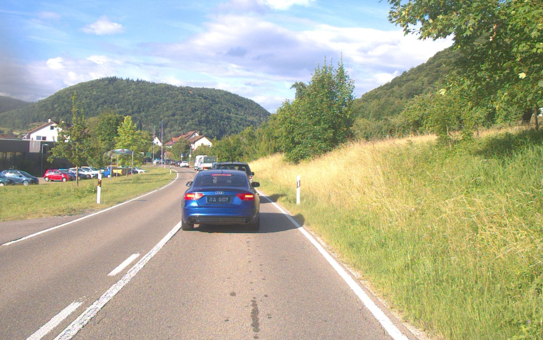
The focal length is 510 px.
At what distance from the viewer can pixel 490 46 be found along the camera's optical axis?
449 inches

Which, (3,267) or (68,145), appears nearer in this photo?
(3,267)

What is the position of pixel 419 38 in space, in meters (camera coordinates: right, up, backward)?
(2.76, 2.33, -9.56)

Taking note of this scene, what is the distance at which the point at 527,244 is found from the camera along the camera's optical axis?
6385mm

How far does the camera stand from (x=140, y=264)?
7.92 metres

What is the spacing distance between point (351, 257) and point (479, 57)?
6305 millimetres

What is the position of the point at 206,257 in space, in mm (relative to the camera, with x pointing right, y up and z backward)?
(-1078, -1379, -8509)

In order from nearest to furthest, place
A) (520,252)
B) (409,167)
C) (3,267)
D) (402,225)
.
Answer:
(520,252) → (3,267) → (402,225) → (409,167)

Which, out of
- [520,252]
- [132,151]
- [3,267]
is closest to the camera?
[520,252]

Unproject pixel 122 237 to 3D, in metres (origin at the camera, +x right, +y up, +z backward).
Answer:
(-3.11, -1.35, -10.66)

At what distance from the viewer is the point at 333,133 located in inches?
1602

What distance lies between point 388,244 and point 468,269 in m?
2.32

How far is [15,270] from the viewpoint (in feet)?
23.9

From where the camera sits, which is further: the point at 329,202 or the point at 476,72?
the point at 329,202

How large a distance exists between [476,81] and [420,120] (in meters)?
50.6

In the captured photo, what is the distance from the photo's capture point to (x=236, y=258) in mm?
8468

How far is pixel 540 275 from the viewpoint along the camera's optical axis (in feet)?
19.9

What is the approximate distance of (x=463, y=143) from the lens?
19125 mm

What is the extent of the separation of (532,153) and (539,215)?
232 cm

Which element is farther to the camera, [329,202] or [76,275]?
[329,202]

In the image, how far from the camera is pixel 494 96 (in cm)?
1141

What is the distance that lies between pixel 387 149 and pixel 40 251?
72.1ft

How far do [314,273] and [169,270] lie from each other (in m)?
2.09
